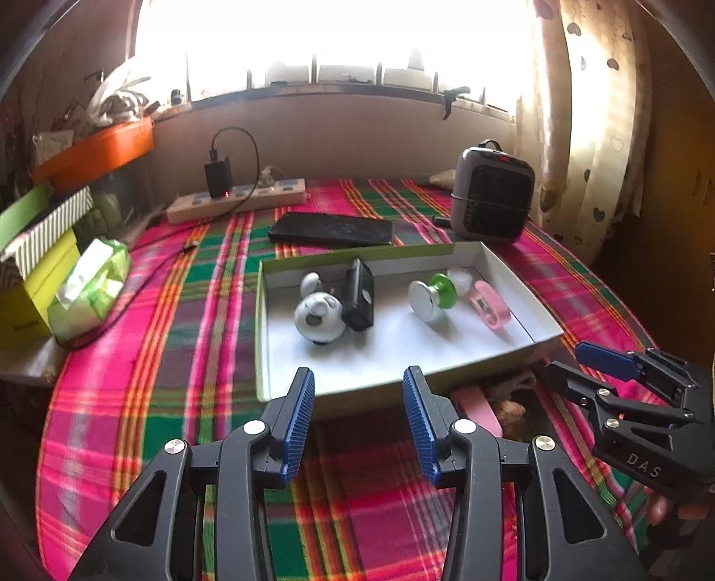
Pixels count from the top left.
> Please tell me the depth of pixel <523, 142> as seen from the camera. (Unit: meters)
0.460 meters
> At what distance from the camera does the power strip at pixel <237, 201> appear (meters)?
0.402 meters
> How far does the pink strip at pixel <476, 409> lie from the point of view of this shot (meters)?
0.154 meters
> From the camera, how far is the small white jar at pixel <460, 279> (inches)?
10.2 inches
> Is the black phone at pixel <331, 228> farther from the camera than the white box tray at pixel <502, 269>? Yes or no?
Yes
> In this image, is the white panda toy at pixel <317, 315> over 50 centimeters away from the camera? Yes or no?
No
